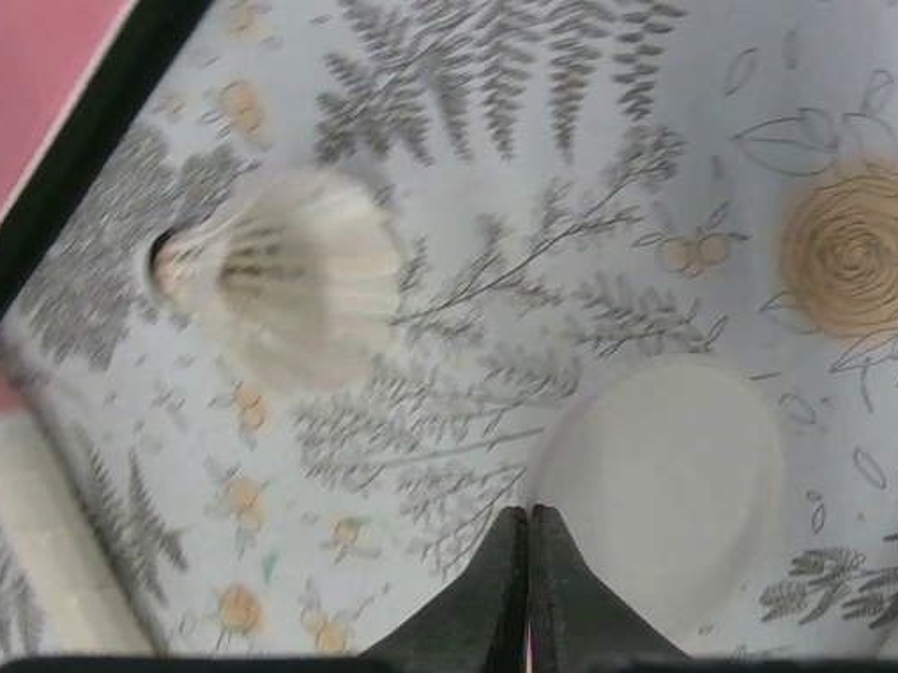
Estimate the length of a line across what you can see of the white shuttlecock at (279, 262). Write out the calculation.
Physical size ≈ 6.2 cm
Edges: (232, 196), (360, 374)
Size in pixels = √((360 - 232)² + (374 - 196)²) = 219 px
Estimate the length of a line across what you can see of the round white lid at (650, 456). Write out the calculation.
Physical size ≈ 6.9 cm
Edges: (586, 398), (763, 561)
Size in pixels = √((763 - 586)² + (561 - 398)²) = 241 px
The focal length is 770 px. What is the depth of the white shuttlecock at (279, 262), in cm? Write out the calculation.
Depth = focal length × physical size / size in pixels = 770 × 6.2 / 219 = 21.8 cm
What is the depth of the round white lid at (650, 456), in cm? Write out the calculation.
Depth = focal length × physical size / size in pixels = 770 × 6.9 / 241 = 22.0 cm
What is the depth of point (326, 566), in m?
0.264
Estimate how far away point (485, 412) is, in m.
0.237
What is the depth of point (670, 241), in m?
0.212
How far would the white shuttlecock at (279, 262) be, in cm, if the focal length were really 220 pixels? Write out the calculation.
Depth = focal length × physical size / size in pixels = 220 × 6.2 / 219 = 6.2 cm
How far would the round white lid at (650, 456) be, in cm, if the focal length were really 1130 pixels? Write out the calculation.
Depth = focal length × physical size / size in pixels = 1130 × 6.9 / 241 = 32.4 cm
